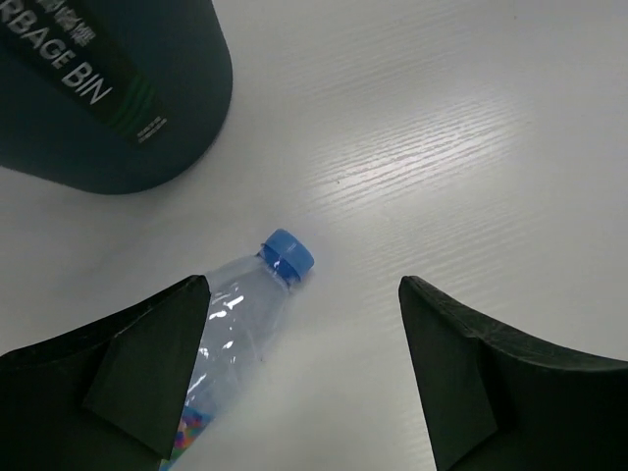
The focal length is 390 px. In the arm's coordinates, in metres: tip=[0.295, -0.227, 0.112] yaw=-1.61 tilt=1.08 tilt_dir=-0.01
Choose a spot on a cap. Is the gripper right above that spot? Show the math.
Cap: at (285, 254)
Where the gripper would land: (315, 295)
Gap right in the picture ~ -0.016 m
Gap up in the picture ~ 0.021 m
Picture right, in the arm's axes = (cos(yaw), sin(yaw)) = (cos(-1.61), sin(-1.61)) = (-0.039, -0.999)
Picture up, in the arm's axes = (-sin(yaw), cos(yaw)) = (0.999, -0.039)
Move = gap right * picture right + gap up * picture up = -0.016 * (-0.039, -0.999) + 0.021 * (0.999, -0.039) = (0.022, 0.015) m
Goal = tip + move = (0.295, -0.227) + (0.022, 0.015) = (0.317, -0.212) m
Length of the move = sqrt(0.022**2 + 0.015**2) = 0.027 m
Lined up (within 0.02 m)? 0.027 >= 0.02, so no
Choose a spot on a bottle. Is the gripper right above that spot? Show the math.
Bottle: at (249, 288)
Where the gripper would land: (315, 295)
Gap right in the picture ~ -0.042 m
Gap up in the picture ~ 0.004 m
Picture right, in the arm's axes = (cos(yaw), sin(yaw)) = (cos(-1.61), sin(-1.61)) = (-0.039, -0.999)
Picture up, in the arm's axes = (-sin(yaw), cos(yaw)) = (0.999, -0.039)
Move = gap right * picture right + gap up * picture up = -0.042 * (-0.039, -0.999) + 0.004 * (0.999, -0.039) = (0.006, 0.042) m
Goal = tip + move = (0.295, -0.227) + (0.006, 0.042) = (0.301, -0.185) m
Length of the move = sqrt(0.006**2 + 0.042**2) = 0.042 m
Lined up (within 0.02 m)? 0.042 >= 0.02, so no
